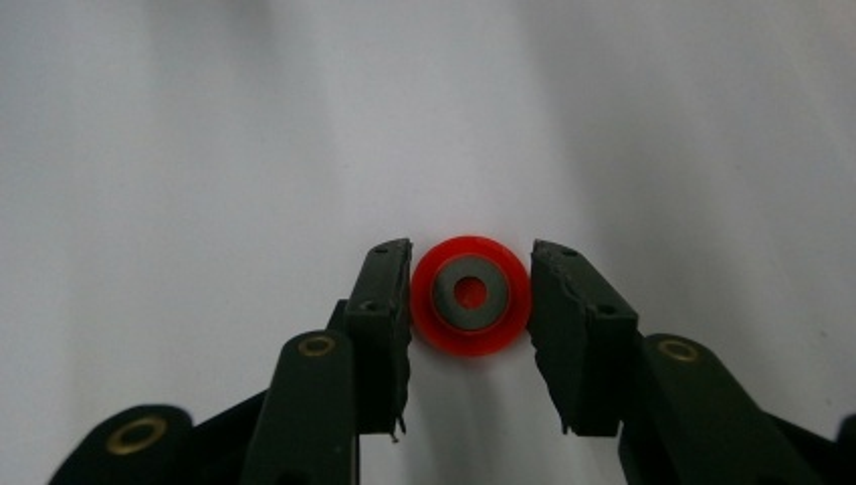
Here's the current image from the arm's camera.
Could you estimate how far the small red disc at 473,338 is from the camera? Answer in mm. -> ~86 mm
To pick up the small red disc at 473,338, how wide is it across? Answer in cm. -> ~2.3 cm
